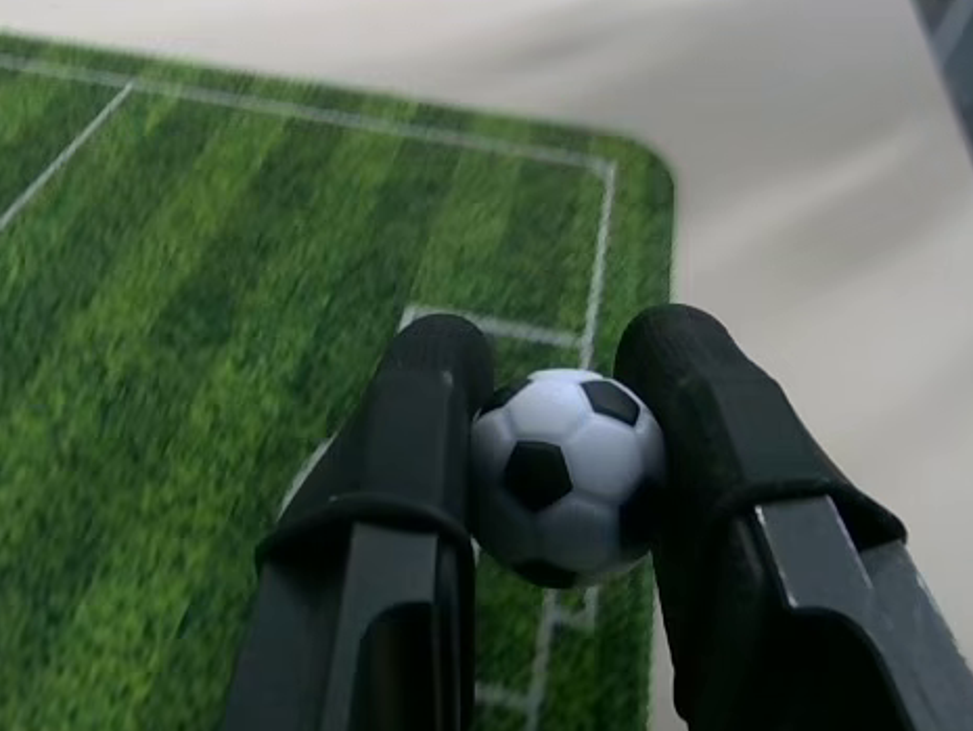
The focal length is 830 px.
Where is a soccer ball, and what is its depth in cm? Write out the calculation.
Position in the image: (563, 470)
Opposite edges: (568, 371), (568, 587)
Size in the image = 587 - 371 = 216 px
Physical size ≈ 2.1 cm
Depth = focal length · physical size / size in the image = 830 · 2.1 / 216 = 8.1 cm
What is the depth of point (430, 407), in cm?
7.5
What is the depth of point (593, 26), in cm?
21.9
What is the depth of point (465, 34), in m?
0.213
